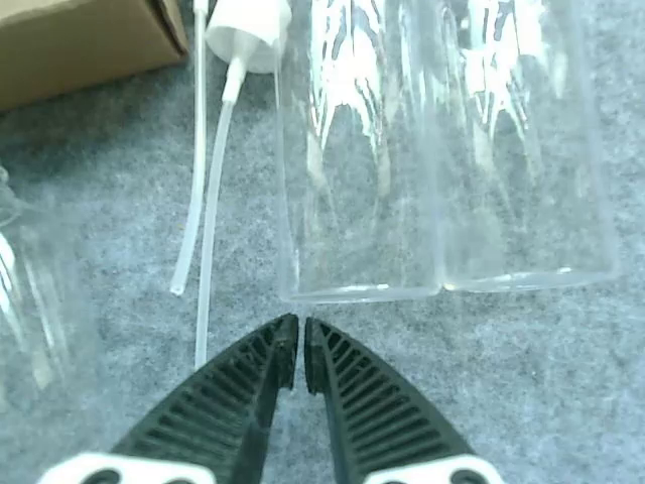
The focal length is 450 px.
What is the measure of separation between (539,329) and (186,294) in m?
0.107

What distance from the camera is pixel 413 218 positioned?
0.141m

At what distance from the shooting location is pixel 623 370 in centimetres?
13.4

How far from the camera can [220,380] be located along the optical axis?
9.8 cm

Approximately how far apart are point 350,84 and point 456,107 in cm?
3.5

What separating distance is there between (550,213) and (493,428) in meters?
0.067

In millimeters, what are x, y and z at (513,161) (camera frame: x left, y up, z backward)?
(-56, 25, -143)

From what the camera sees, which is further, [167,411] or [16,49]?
[16,49]

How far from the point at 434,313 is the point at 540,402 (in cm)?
3.9

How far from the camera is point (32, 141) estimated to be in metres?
0.147

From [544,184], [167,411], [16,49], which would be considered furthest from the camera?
[544,184]

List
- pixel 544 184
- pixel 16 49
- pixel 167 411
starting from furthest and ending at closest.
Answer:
pixel 544 184 → pixel 16 49 → pixel 167 411

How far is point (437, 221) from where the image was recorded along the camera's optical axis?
0.141 metres

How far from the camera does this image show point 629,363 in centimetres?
13.4

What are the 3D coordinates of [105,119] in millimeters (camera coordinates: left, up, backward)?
(74, 40, -148)

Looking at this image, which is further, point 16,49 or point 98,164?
point 98,164

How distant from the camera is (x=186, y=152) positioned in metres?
0.146

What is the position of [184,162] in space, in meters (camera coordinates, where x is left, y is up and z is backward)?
(0.048, 0.025, -0.145)

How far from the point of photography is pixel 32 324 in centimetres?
13.8

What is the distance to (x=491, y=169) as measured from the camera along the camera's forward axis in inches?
5.62

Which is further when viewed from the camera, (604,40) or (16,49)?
(604,40)

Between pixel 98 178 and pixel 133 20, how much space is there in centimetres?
5.0

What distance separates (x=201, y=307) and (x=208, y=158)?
47 mm
